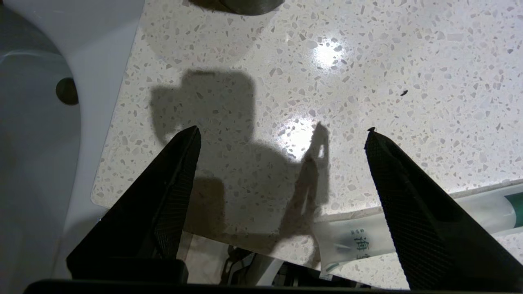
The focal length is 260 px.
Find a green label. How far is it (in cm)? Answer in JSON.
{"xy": [515, 208], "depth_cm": 17.4}
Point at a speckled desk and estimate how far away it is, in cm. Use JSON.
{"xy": [409, 61], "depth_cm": 18.5}
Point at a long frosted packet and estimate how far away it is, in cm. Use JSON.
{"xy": [359, 238], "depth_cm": 17.5}
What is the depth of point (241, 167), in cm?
18.7
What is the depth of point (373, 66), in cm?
18.5
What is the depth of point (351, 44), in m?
0.184
